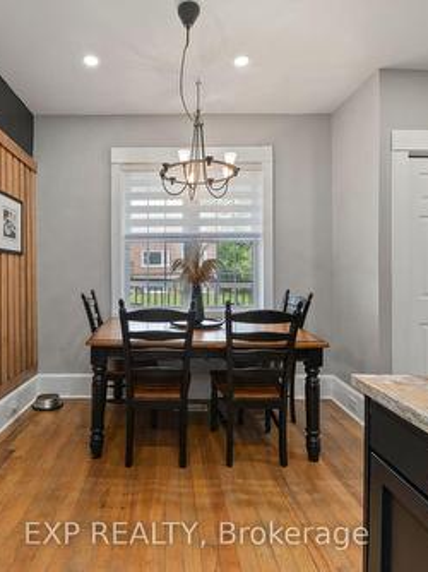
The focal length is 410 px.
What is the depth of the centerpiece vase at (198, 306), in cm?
323.8
